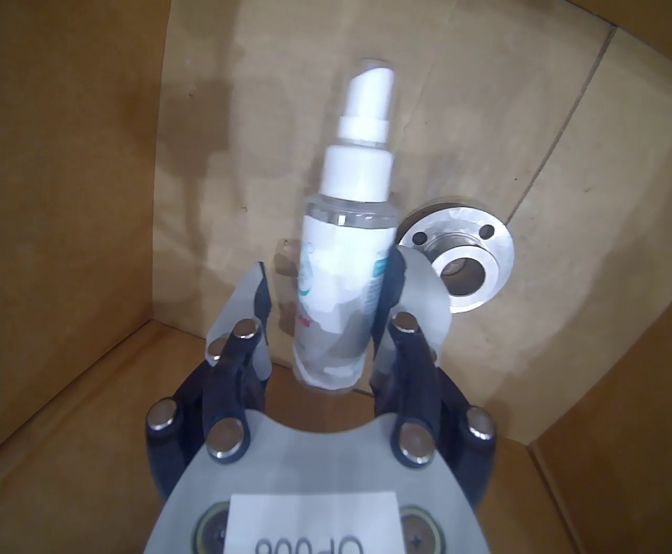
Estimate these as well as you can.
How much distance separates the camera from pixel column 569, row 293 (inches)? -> 4.8 inches
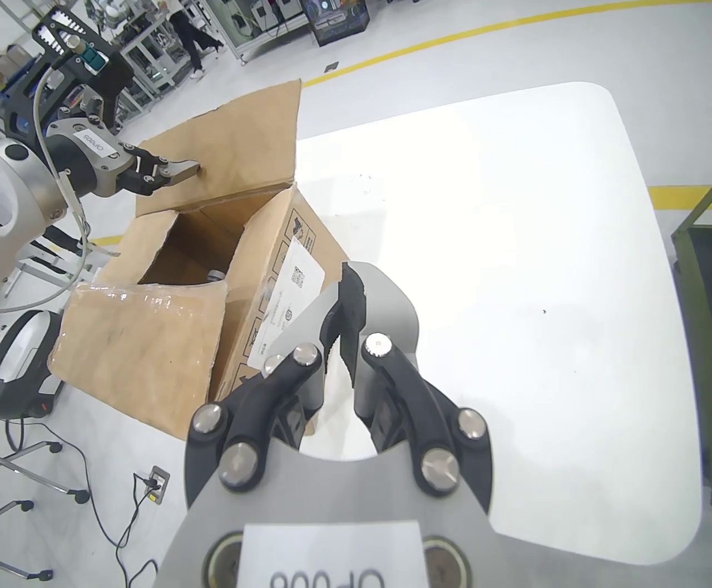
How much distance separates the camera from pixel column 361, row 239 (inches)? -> 16.1 inches
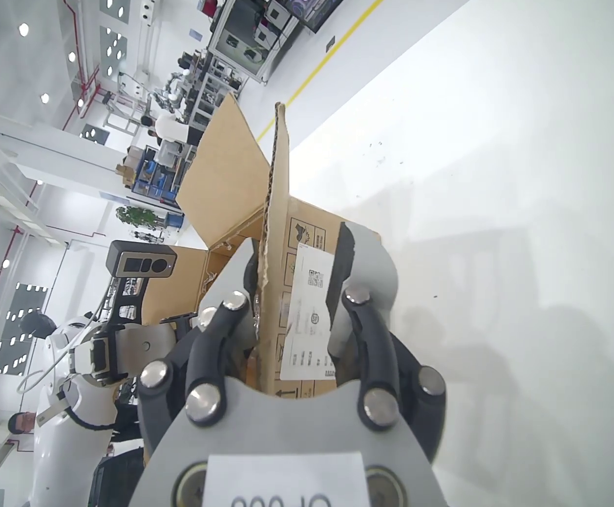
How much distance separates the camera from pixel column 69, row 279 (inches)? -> 204.3 inches
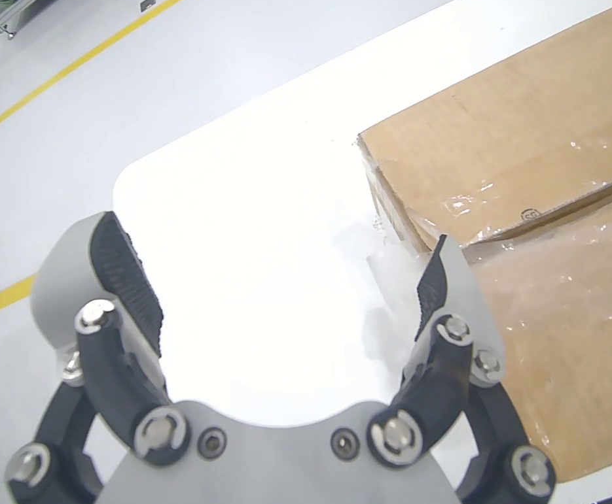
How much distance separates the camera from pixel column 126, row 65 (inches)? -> 66.2 inches
